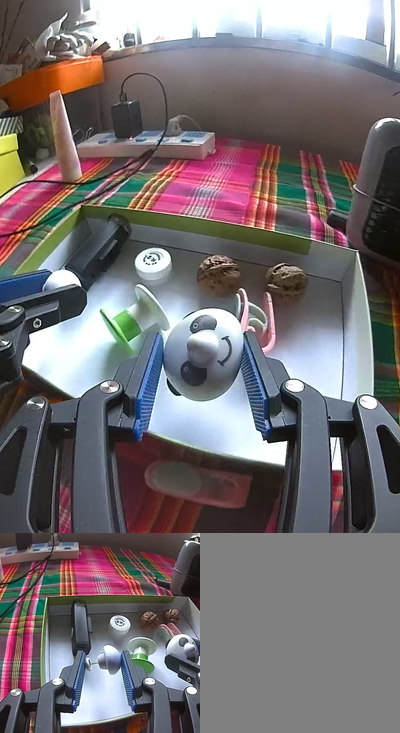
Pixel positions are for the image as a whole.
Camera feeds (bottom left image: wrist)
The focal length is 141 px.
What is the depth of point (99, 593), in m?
0.243
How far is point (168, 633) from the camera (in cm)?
18.0
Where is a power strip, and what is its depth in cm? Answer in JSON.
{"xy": [39, 552], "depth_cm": 29.2}
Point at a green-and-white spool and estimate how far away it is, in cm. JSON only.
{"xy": [141, 653], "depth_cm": 14.2}
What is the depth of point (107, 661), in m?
0.105
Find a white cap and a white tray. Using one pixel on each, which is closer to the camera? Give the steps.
White cap: at (119, 624), depth: about 17.3 cm
White tray: at (195, 611), depth: about 20.8 cm
Depths: 17.3 < 20.8
Closer: white cap
